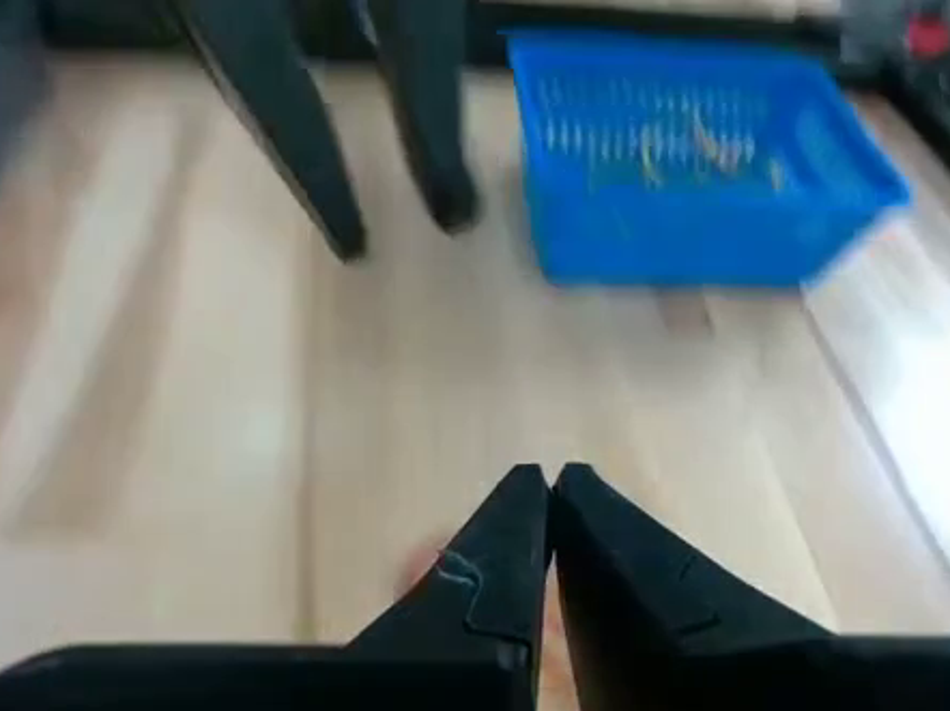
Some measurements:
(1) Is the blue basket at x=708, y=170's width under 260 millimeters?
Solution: yes
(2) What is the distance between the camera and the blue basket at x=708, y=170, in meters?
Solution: 0.358 meters
